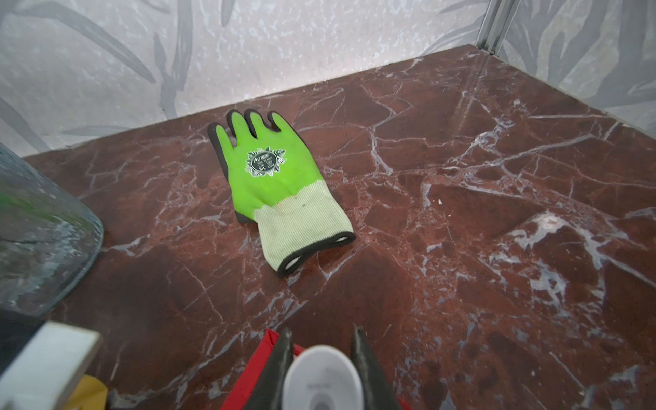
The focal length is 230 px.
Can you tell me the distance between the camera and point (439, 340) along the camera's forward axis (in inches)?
6.17

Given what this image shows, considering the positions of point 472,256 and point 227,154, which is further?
point 227,154

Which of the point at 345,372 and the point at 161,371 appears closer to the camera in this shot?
the point at 345,372

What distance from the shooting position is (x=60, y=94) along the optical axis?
339mm

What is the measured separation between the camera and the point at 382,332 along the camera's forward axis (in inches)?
6.41

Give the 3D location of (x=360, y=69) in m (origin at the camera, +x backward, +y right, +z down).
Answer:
(-0.439, 0.078, -0.243)

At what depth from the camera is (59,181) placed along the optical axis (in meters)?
0.301

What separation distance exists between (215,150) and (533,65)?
1.802 feet

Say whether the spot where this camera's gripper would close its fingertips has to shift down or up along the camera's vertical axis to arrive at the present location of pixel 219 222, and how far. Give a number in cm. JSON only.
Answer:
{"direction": "up", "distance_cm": 3.5}

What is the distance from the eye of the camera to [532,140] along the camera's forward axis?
0.261 meters

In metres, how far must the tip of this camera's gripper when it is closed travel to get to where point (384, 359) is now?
0.085

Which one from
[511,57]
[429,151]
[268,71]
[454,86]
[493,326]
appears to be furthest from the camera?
[511,57]

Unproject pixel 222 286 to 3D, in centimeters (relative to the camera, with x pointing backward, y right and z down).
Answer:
(-19.4, -8.2, 6.3)

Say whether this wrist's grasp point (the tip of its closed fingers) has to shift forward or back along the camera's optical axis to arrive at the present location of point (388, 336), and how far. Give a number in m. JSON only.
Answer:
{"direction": "forward", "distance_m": 0.066}

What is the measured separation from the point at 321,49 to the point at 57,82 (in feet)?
1.288

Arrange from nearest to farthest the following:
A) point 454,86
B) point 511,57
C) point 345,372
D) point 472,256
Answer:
point 345,372 < point 472,256 < point 454,86 < point 511,57

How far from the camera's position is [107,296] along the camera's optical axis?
0.654 ft

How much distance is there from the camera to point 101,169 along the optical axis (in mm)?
306

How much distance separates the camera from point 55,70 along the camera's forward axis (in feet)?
1.050

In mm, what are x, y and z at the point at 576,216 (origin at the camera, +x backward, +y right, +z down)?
(-201, 224, 8)

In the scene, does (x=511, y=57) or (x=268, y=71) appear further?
(x=511, y=57)

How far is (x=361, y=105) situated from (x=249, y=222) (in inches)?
8.91

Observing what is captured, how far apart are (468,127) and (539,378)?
0.241m

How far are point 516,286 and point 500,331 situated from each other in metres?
0.037

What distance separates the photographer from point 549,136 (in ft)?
0.859

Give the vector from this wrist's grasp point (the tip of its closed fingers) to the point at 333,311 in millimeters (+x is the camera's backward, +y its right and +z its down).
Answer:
(-79, 10, 23)

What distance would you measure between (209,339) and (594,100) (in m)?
0.576
